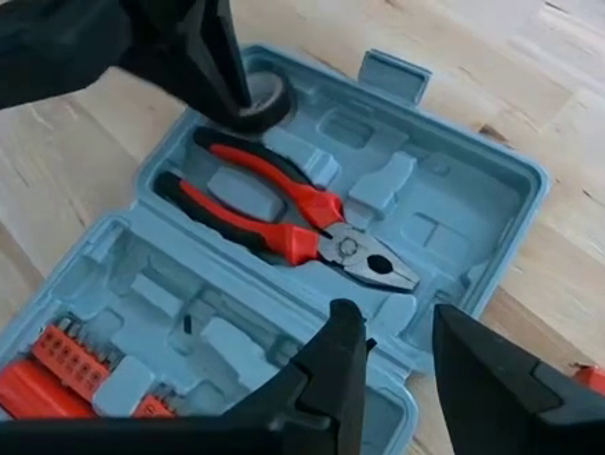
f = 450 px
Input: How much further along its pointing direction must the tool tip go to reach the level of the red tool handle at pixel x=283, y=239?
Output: 4.9 inches along the approach axis.
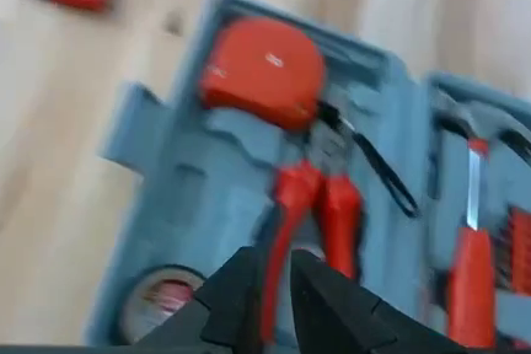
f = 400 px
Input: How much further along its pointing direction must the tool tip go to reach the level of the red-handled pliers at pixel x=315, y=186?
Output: 3.8 inches along the approach axis.
